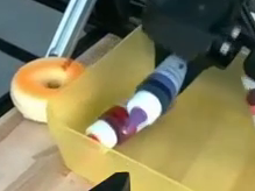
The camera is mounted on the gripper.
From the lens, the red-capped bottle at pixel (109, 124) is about 13.6 inches away.
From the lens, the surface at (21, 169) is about 13.8 inches away.
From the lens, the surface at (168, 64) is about 14.3 inches away.
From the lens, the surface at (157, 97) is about 13.9 inches away.
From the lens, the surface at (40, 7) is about 84.8 inches away.
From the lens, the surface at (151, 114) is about 13.9 inches away.
